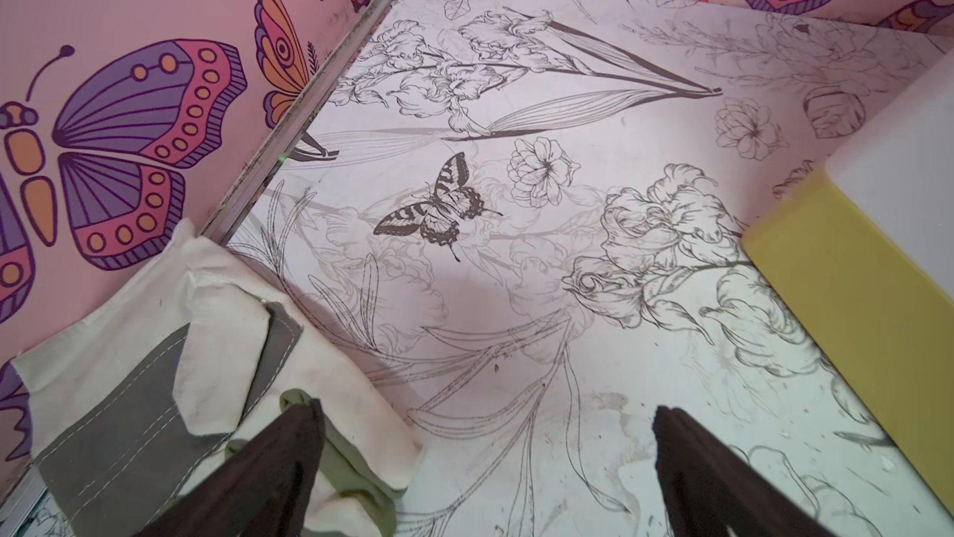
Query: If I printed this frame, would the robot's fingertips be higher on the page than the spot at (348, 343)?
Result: No.
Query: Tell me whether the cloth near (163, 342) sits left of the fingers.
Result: Yes.
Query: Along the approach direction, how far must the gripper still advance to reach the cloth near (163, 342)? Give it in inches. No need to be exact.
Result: 4 inches.
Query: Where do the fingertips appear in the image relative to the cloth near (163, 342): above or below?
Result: Below.
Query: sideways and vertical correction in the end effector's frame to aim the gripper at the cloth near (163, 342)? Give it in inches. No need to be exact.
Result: Left by 8 inches / down by 3 inches.
